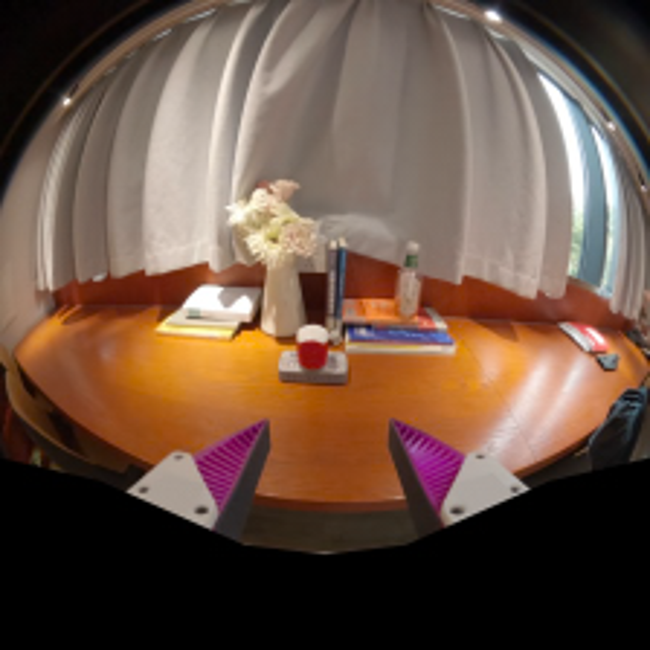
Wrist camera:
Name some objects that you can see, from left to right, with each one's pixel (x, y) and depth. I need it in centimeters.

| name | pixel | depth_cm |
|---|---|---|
| white book | [178, 317] | 69.3 |
| white book | [210, 300] | 70.1 |
| yellow book | [213, 332] | 64.6 |
| flower bouquet | [265, 224] | 52.3 |
| white flower vase | [282, 303] | 63.5 |
| red and white cup | [311, 340] | 46.1 |
| gray box | [335, 369] | 49.8 |
| blue book | [355, 332] | 64.4 |
| orange book | [355, 311] | 69.0 |
| clear plastic bottle | [407, 294] | 61.7 |

